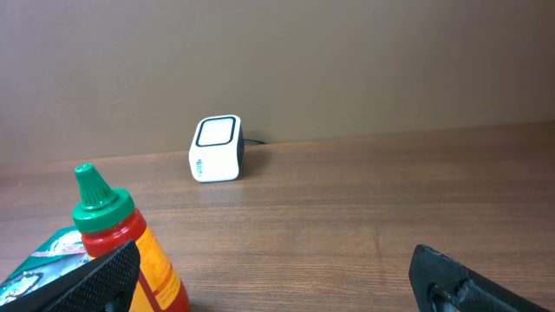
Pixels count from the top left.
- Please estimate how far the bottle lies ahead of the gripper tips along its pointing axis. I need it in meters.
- The forward distance from the fingertips along the tool axis to the bottle is 0.097 meters.
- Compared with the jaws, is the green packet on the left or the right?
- The side of the gripper that the green packet is on is the left.
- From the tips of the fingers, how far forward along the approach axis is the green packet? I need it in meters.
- For the fingertips to be even with the green packet, the arm must advance 0.201 meters.
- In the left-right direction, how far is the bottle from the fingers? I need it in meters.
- Taken left-right from the claw, the bottle is located 0.124 meters to the left.
